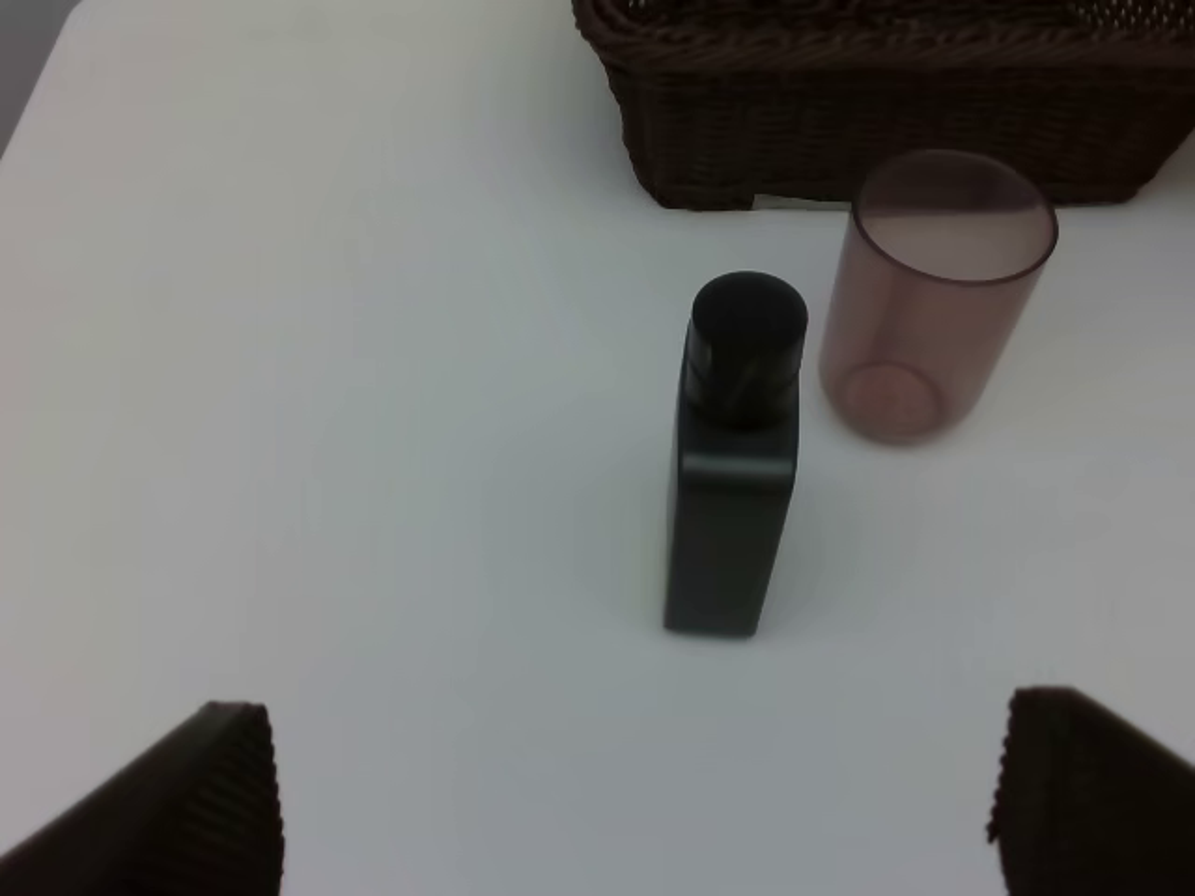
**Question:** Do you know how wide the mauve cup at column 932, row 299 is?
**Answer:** Maybe 2.4 inches.

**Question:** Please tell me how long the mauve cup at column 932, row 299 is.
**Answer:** Maybe 4.2 inches.

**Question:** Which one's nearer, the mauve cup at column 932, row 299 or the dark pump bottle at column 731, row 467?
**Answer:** The nearer one is the dark pump bottle.

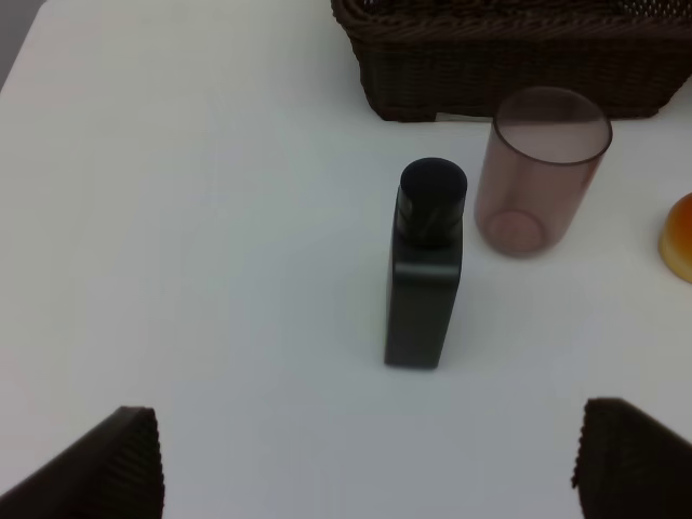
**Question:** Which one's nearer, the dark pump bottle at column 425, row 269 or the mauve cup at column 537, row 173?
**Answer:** The nearer one is the dark pump bottle.

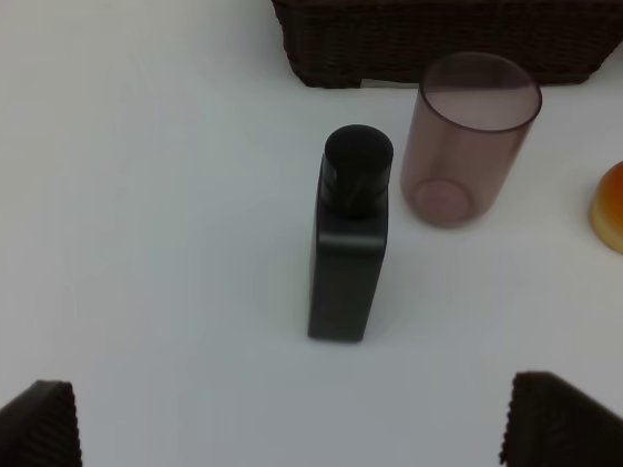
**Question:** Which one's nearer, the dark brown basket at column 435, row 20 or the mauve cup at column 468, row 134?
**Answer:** The nearer one is the mauve cup.

